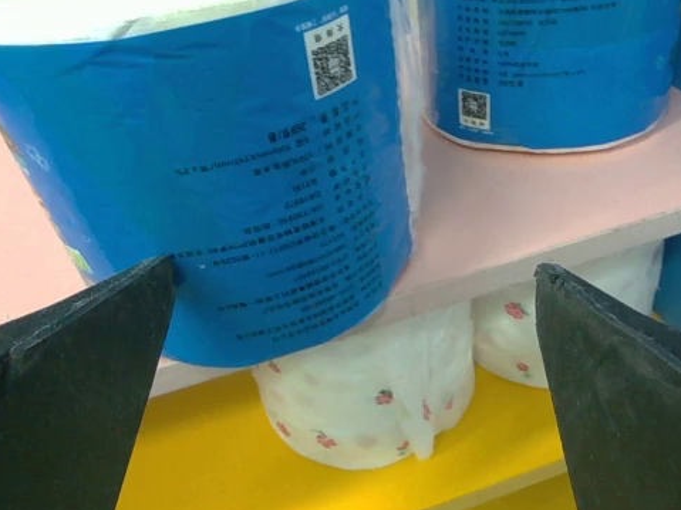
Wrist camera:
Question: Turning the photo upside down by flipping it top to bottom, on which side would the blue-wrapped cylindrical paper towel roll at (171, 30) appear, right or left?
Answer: Left

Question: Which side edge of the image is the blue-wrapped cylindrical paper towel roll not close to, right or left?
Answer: Right

